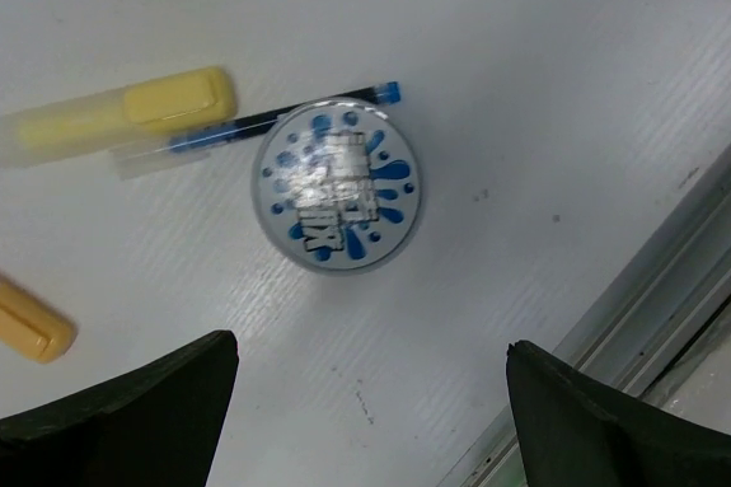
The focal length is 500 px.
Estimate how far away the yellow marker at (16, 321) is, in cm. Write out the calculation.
Real size ≈ 2.6 cm
Endpoints: (3, 342), (32, 296)
Size in the image = sqrt((32 - 3)^2 + (342 - 296)^2) = 54 px
Depth = focal length * real size / size in the image = 500 * 2.6 / 54 = 24.1 cm
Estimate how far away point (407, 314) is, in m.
0.261
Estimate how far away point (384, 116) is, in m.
0.173
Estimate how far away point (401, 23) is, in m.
0.229
